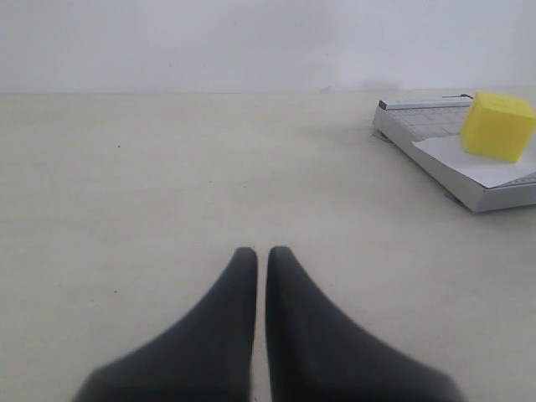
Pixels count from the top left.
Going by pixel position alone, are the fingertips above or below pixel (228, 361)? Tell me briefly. The fingertips appear above pixel (228, 361) in the frame.
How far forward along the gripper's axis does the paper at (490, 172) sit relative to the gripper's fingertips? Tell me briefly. Approximately 340mm.
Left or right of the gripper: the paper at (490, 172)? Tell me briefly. Pretty sure it's right.
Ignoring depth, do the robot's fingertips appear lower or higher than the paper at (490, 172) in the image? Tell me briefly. In the image, the robot's fingertips appear lower than the paper at (490, 172).
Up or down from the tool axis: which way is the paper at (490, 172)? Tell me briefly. Move down.
